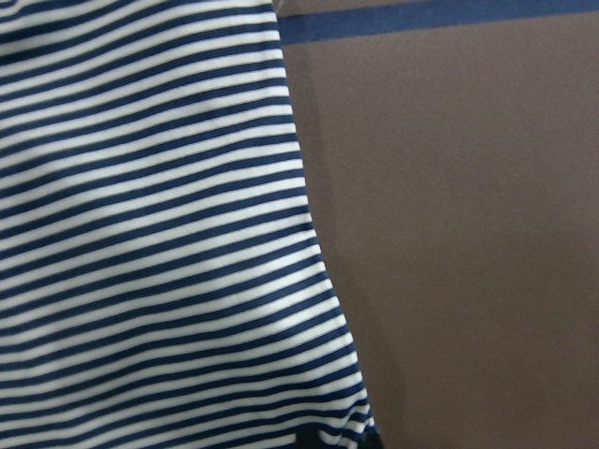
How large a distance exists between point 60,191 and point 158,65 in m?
0.054

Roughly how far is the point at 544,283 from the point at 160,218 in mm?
137

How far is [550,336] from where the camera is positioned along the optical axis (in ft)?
0.508

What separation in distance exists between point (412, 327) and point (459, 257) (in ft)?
0.100

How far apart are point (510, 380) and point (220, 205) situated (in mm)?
121

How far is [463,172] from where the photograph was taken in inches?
6.10

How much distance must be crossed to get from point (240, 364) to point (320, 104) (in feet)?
0.312

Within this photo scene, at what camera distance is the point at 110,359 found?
0.488 feet

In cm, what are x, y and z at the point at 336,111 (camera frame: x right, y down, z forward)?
(1.3, -4.0, 15.6)

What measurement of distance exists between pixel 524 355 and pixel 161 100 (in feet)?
0.514

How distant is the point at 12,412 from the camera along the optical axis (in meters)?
0.150

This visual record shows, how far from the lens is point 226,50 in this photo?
14.8cm

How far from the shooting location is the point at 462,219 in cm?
15.5

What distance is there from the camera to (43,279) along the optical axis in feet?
0.489

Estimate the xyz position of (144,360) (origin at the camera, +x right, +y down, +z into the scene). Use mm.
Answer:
(-54, 47, 149)

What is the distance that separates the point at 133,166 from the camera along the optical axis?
0.149 metres

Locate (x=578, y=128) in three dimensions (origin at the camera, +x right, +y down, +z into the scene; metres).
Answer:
(0.099, -0.034, 0.154)

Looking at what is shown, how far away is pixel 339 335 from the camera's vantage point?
146 millimetres
